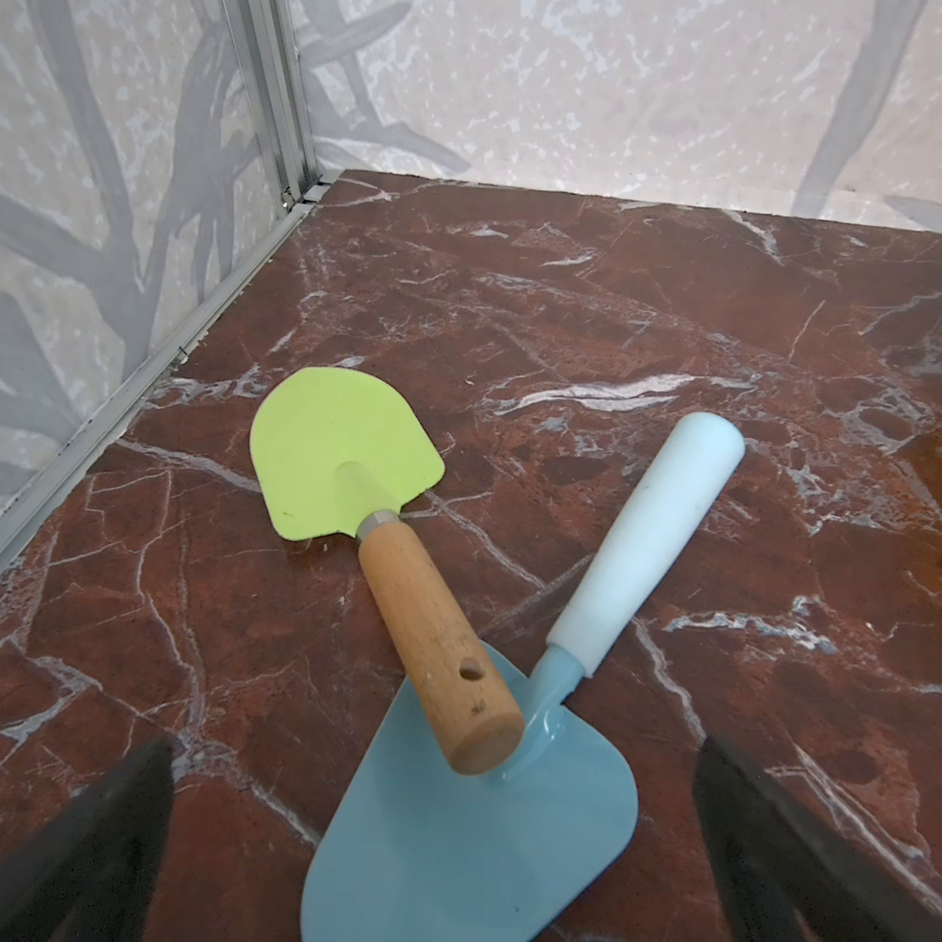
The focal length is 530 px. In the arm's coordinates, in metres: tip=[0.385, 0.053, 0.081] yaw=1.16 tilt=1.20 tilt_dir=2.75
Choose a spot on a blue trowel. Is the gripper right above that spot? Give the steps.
Blue trowel: pixel (474, 823)
Going straight down, the gripper lands at: (439, 825)
Offset right in the picture: about 0.009 m
Offset up in the picture: about 0.000 m
Picture right, in the arm's axes = (cos(yaw), sin(yaw)) = (cos(1.16), sin(1.16)) = (0.399, 0.917)
Picture up, in the arm's axes = (-sin(yaw), cos(yaw)) = (-0.917, 0.399)
Move = offset right * picture right + offset up * picture up = 0.009 * (0.399, 0.917) + 0.000 * (-0.917, 0.399) = (0.004, 0.008) m
Goal = tip + move = (0.385, 0.053) + (0.004, 0.008) = (0.389, 0.061) m
Distance to move = sqrt(0.004^2 + 0.008^2) = 0.009 m
Lined up (within 0.02 m)? 0.009 < 0.02, so yes
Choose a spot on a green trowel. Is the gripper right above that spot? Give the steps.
Green trowel: pixel (347, 454)
Going straight down, the gripper lands at: (439, 825)
Offset right in the picture: about -0.038 m
Offset up in the picture: about 0.128 m
Picture right, in the arm's axes = (cos(yaw), sin(yaw)) = (cos(1.16), sin(1.16)) = (0.399, 0.917)
Picture up, in the arm's axes = (-sin(yaw), cos(yaw)) = (-0.917, 0.399)
Move = offset right * picture right + offset up * picture up = -0.038 * (0.399, 0.917) + 0.128 * (-0.917, 0.399) = (-0.133, 0.016) m
Goal = tip + move = (0.385, 0.053) + (-0.133, 0.016) = (0.252, 0.069) m
Distance to move = sqrt((-0.133)^2 + 0.016^2) = 0.134 m
Lined up (within 0.02 m)? 0.134 >= 0.02, so no
